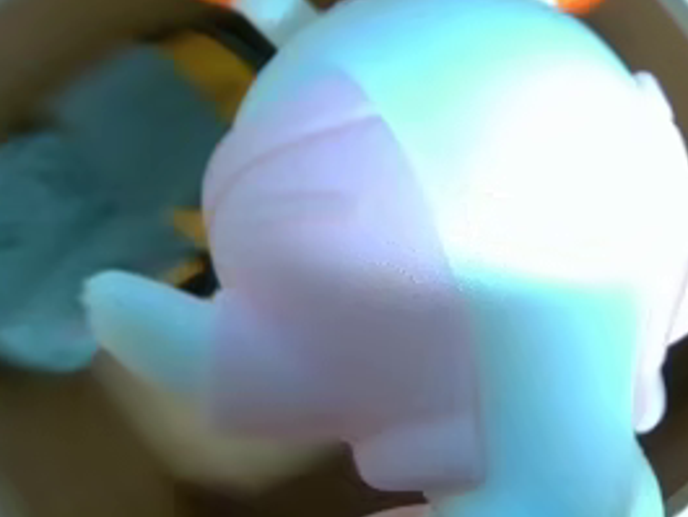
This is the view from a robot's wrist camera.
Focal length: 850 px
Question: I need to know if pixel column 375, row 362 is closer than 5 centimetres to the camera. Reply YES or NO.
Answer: NO

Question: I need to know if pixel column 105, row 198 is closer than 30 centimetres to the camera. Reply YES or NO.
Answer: YES

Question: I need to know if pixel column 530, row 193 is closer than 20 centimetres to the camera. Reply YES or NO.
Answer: YES

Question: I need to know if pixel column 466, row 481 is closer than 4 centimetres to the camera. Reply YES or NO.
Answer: NO

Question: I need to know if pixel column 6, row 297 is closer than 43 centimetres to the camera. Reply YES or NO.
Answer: YES

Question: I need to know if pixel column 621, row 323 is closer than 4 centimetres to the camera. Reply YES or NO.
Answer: NO

